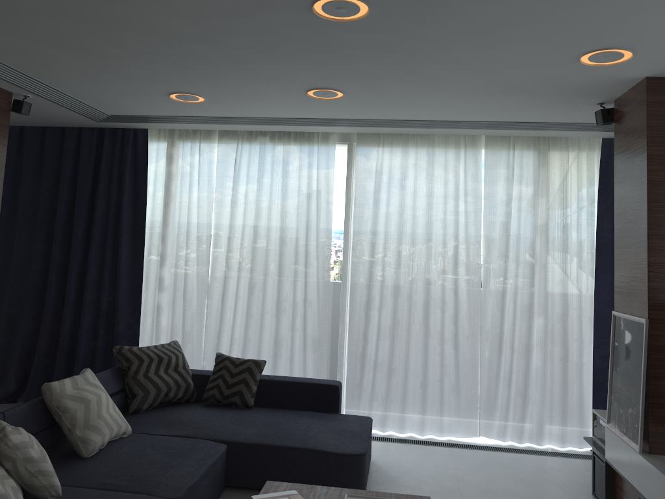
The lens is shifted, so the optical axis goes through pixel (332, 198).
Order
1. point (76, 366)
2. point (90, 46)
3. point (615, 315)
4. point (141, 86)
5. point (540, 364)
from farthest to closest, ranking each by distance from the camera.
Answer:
1. point (76, 366)
2. point (540, 364)
3. point (141, 86)
4. point (615, 315)
5. point (90, 46)

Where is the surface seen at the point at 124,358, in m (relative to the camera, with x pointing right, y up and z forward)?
(-1.48, -1.14, 4.09)

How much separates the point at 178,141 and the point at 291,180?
1.15 metres

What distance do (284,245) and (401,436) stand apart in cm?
188

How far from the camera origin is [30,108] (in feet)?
14.2

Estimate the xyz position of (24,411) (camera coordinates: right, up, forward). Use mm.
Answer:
(-1617, -1119, 3011)

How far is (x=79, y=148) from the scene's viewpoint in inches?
214

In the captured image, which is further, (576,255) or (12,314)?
(12,314)

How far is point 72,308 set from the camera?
5.22 meters

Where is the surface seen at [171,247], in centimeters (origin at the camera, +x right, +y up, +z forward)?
(-148, -45, 530)

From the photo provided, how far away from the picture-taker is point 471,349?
15.8ft

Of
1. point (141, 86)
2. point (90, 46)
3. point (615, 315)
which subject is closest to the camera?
point (90, 46)

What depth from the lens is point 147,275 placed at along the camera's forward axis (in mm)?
5250

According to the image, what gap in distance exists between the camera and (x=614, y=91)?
3527mm

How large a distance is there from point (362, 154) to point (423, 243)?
3.12ft

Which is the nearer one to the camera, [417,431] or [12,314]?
[417,431]

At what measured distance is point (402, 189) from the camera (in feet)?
16.3

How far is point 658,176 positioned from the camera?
3.17 meters

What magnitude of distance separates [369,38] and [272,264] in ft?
9.17

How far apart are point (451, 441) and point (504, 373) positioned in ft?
2.32

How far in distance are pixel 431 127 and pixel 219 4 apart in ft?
8.33

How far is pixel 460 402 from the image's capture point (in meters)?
4.75

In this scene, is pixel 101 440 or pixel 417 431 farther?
pixel 417 431
